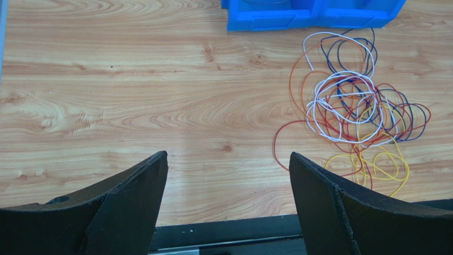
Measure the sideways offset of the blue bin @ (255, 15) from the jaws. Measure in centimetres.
I'd say 3.9 centimetres to the right.
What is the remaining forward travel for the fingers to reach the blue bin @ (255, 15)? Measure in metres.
The blue bin @ (255, 15): 0.294 metres.
